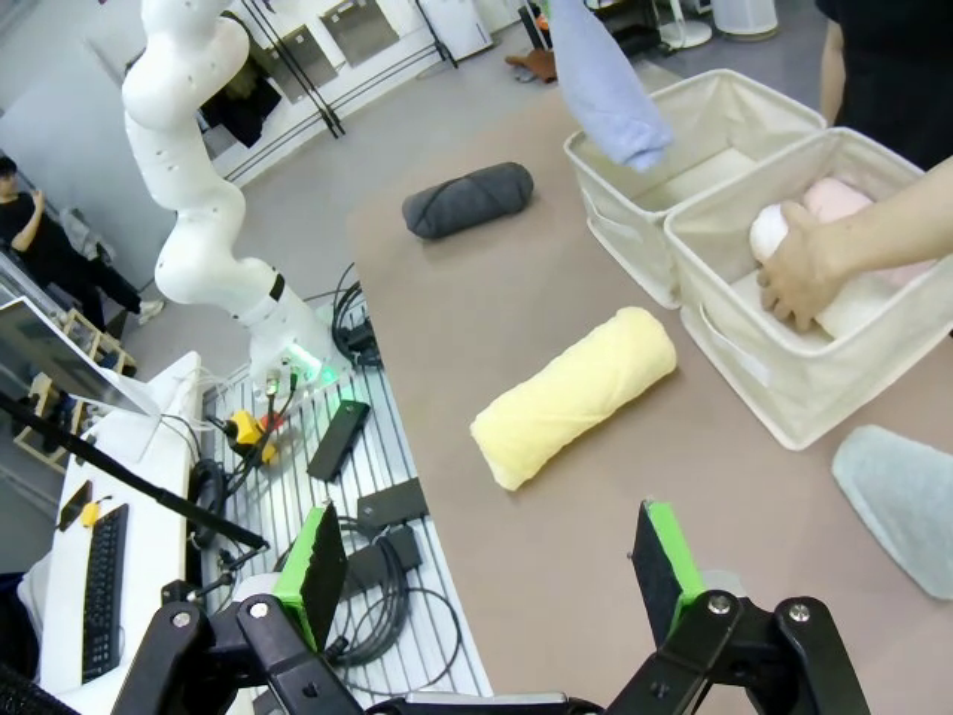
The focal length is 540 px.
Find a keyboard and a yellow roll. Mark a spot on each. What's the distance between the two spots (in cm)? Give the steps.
Keyboard: pixel (104, 569), depth ≈ 87.1 cm
Yellow roll: pixel (600, 373), depth ≈ 51.5 cm
Offset across the image ≈ 97.5 cm
Depth offset = 87.1 - 51.5 = 35.6 cm
Straight-line distance = √(offset across the image² + depth offset²) = √(97.5² + 35.6²) = 103.8 cm
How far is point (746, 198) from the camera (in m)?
0.50
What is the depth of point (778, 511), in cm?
42.8
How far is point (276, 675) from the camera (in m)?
0.08
